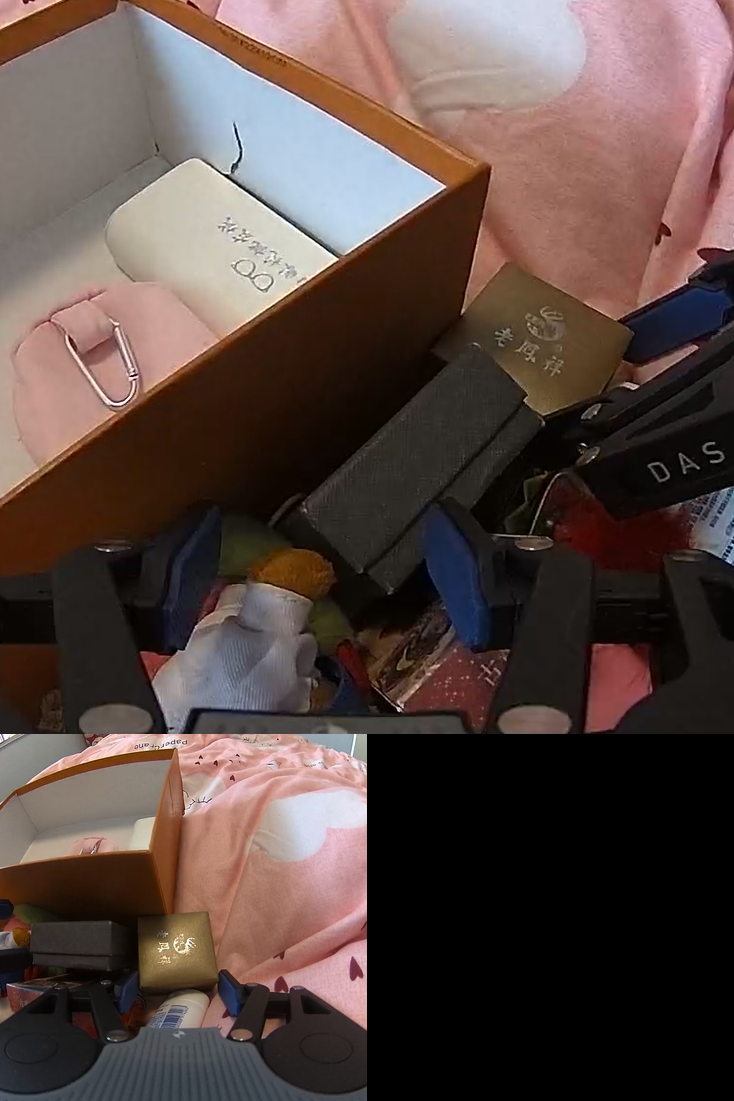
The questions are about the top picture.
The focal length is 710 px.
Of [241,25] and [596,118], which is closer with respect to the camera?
[596,118]

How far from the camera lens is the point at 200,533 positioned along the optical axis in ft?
0.381

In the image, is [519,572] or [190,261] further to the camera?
[190,261]

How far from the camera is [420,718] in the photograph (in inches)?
2.45

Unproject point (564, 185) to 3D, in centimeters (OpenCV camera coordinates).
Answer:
(8.5, -7.7, 29.0)

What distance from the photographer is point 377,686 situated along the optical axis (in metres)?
0.175

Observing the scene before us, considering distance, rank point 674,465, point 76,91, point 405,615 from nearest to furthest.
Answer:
point 674,465 < point 405,615 < point 76,91

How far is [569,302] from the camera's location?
0.257 meters

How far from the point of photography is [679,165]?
271 mm

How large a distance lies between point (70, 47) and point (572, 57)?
0.230 m

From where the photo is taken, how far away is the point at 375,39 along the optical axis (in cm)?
34.6

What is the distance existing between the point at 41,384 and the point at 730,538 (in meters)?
0.243

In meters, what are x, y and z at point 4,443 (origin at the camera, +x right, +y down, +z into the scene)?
(-0.150, 0.033, 0.269)

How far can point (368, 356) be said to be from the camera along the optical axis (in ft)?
0.695

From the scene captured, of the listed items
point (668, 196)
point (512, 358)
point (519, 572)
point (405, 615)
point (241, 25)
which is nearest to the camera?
point (519, 572)

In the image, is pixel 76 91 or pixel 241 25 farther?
pixel 241 25

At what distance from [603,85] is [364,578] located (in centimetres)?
22.6

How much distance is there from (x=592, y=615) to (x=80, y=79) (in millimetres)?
325

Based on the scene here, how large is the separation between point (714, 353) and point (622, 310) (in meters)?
0.133

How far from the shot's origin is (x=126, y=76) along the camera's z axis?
1.056 feet

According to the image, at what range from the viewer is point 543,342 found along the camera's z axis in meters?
0.247

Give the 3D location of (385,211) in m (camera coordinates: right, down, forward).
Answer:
(0.007, -0.055, 0.250)

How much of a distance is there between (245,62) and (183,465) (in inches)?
6.61
